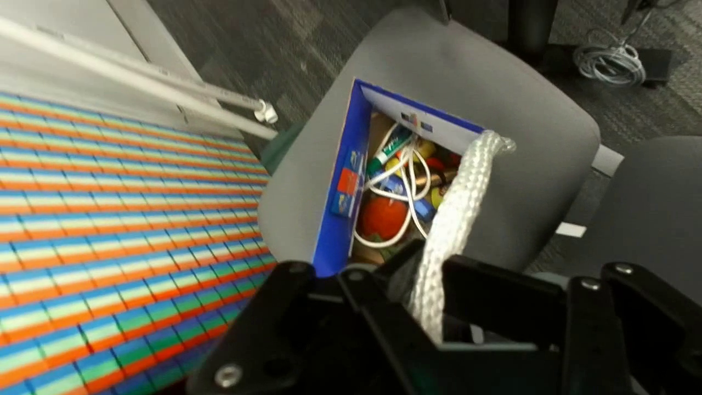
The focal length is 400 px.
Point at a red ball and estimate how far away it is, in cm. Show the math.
Location: (384, 213)
Edges: (377, 234), (387, 198)
Apparent span = sqrt((387 - 377)^2 + (234 - 198)^2) = 37 px
Actual span ≈ 5.8 cm
Depth = focal length * actual span / apparent span = 400 * 5.8 / 37 = 62.7 cm
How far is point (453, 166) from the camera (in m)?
0.63
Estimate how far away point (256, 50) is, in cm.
147.1
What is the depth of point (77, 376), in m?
0.42
